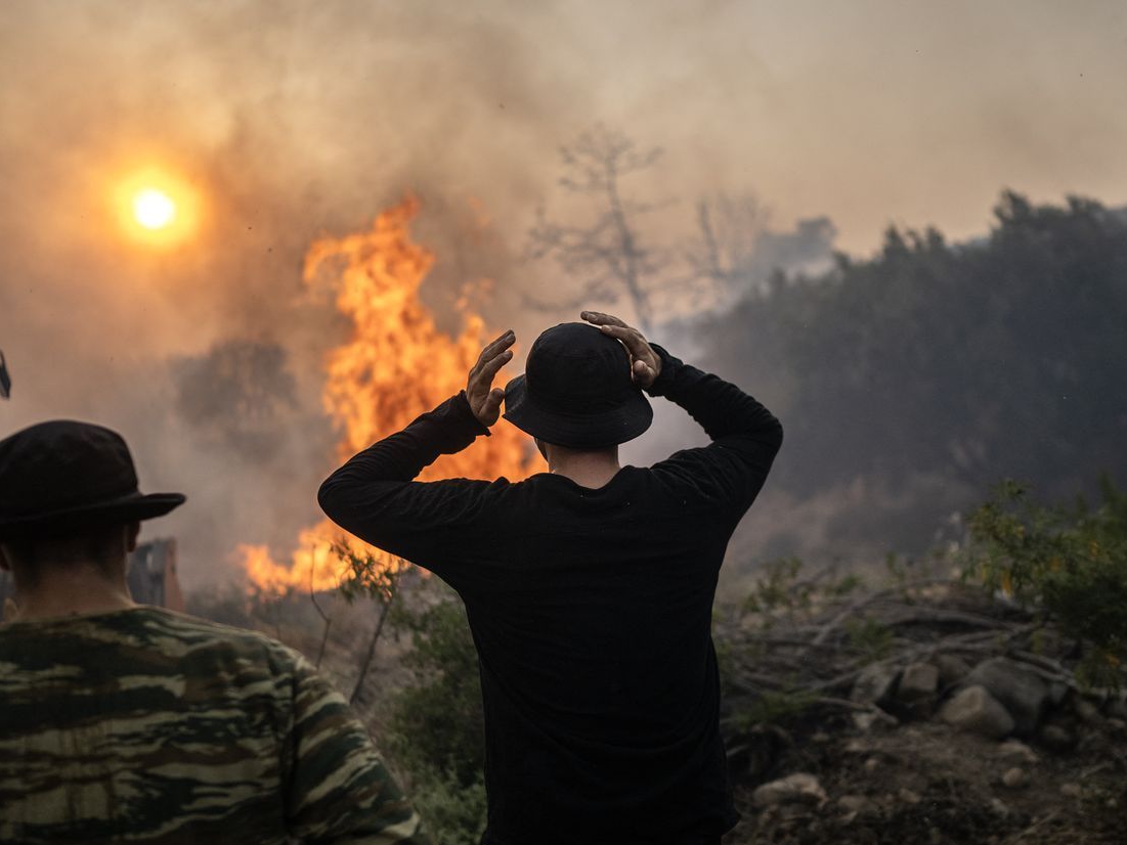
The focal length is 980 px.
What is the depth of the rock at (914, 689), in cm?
605.5
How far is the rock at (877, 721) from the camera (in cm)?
589.3
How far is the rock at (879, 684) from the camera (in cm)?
624.2
